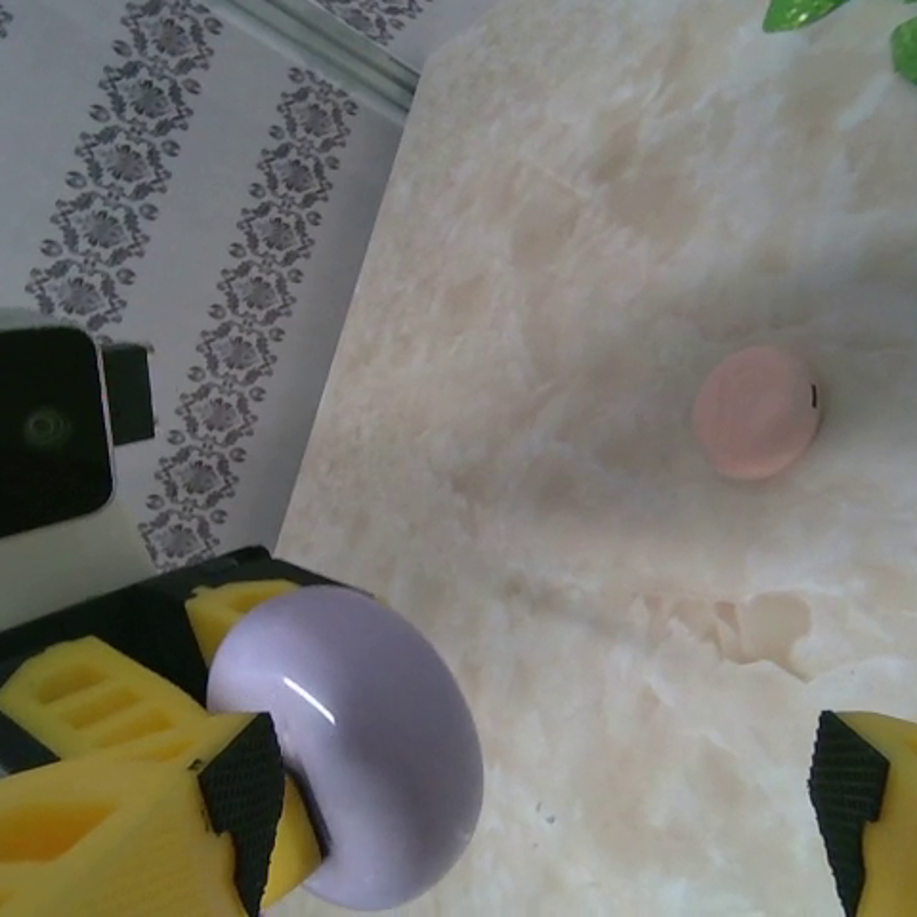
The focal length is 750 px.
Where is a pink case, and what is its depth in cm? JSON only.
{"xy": [757, 411], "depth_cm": 26.3}
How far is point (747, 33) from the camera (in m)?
0.354
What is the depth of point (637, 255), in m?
0.374
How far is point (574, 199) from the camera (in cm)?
43.5
